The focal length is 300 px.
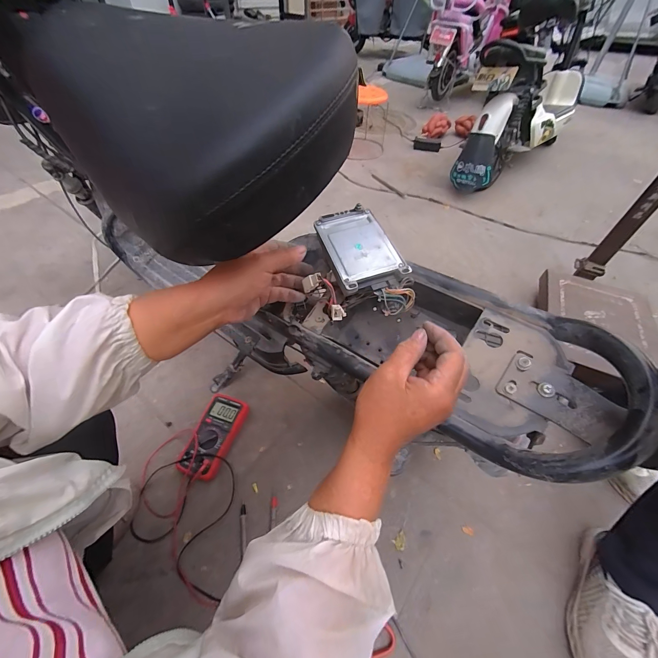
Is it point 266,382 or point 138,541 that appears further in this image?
point 266,382

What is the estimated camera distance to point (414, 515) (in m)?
0.654

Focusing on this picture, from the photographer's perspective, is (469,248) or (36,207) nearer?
(469,248)

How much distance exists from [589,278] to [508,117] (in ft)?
2.871

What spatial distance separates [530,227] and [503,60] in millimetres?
716

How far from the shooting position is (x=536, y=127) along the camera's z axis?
5.220 feet

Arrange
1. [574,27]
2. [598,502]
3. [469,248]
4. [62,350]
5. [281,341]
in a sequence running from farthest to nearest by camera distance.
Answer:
[574,27]
[469,248]
[598,502]
[281,341]
[62,350]

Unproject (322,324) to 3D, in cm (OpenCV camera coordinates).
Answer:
(-0.9, -0.6, 39.1)

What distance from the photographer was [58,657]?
0.638ft

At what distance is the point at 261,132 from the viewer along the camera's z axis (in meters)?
0.168

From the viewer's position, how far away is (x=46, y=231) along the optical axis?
4.281 ft

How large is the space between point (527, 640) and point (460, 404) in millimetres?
575

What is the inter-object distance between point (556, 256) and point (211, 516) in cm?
151.2

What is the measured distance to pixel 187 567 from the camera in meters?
0.581

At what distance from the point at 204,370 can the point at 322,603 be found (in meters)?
0.760

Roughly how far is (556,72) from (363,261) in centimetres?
247.1

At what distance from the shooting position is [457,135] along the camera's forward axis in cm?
220.4

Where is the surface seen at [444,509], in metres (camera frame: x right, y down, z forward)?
(0.251, 0.394, 0.657)

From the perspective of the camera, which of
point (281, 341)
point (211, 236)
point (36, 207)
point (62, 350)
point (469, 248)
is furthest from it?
point (36, 207)

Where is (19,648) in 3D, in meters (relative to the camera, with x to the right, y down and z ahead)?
(-0.185, 0.191, 0.180)

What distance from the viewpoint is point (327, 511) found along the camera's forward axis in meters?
0.249

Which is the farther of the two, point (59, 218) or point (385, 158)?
point (385, 158)

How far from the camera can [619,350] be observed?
0.890 feet
